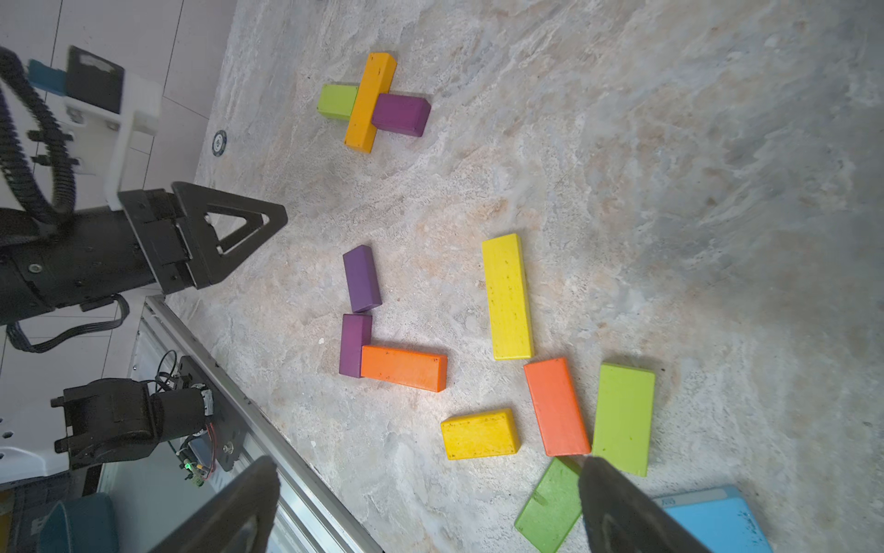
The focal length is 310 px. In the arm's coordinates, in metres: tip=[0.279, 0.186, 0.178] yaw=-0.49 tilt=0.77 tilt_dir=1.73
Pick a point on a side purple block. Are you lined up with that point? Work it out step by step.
Side purple block: at (363, 286)
Going straight down, the gripper lands at: (536, 392)
Offset right in the picture ~ -0.170 m
Offset up in the picture ~ 0.084 m
Picture right, in the arm's axes = (cos(yaw), sin(yaw)) = (cos(-0.49), sin(-0.49)) = (0.882, -0.471)
Picture up, in the arm's axes = (-sin(yaw), cos(yaw)) = (0.471, 0.882)
Move = offset right * picture right + offset up * picture up = -0.170 * (0.882, -0.471) + 0.084 * (0.471, 0.882) = (-0.110, 0.154) m
New position = tip + move = (0.279, 0.186) + (-0.110, 0.154) = (0.169, 0.340) m
Length of the move = sqrt((-0.110)**2 + 0.154**2) = 0.189 m
Lined up (within 0.02 m)? 0.189 >= 0.02, so no
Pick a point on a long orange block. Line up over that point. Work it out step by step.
Long orange block: at (560, 421)
Going straight down, the gripper lands at: (536, 392)
Offset right in the picture ~ 0.015 m
Offset up in the picture ~ -0.017 m
Picture right, in the arm's axes = (cos(yaw), sin(yaw)) = (cos(-0.49), sin(-0.49)) = (0.882, -0.471)
Picture up, in the arm's axes = (-sin(yaw), cos(yaw)) = (0.471, 0.882)
Move = offset right * picture right + offset up * picture up = 0.015 * (0.882, -0.471) + (-0.017) * (0.471, 0.882) = (0.005, -0.022) m
New position = tip + move = (0.279, 0.186) + (0.005, -0.022) = (0.284, 0.164) m
Length of the move = sqrt(0.005**2 + (-0.022)**2) = 0.023 m
Already lined up (within 0.02 m)? 0.023 >= 0.02, so no
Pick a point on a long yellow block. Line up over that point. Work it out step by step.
Long yellow block: at (382, 64)
Going straight down, the gripper lands at: (536, 392)
Offset right in the picture ~ -0.143 m
Offset up in the picture ~ 0.302 m
Picture right, in the arm's axes = (cos(yaw), sin(yaw)) = (cos(-0.49), sin(-0.49)) = (0.882, -0.471)
Picture up, in the arm's axes = (-sin(yaw), cos(yaw)) = (0.471, 0.882)
Move = offset right * picture right + offset up * picture up = -0.143 * (0.882, -0.471) + 0.302 * (0.471, 0.882) = (0.016, 0.334) m
New position = tip + move = (0.279, 0.186) + (0.016, 0.334) = (0.295, 0.520) m
Length of the move = sqrt(0.016**2 + 0.334**2) = 0.334 m
Already lined up (within 0.02 m)? 0.334 >= 0.02, so no
